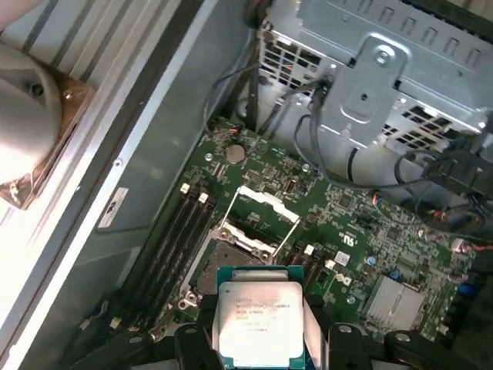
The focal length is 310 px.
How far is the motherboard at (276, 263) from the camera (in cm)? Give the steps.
Actual size ≈ 30.2 cm
Opposite edges: (163, 211), (435, 336)
Size in pixels = √((435 − 163)² + (336 − 211)²) = 299 px
Distance from the camera = focal length × actual size / size in pixels = 310 × 30.2 / 299 = 31.3 cm
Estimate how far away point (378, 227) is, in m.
0.311
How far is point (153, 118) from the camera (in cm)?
17.4
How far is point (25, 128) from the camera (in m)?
0.301
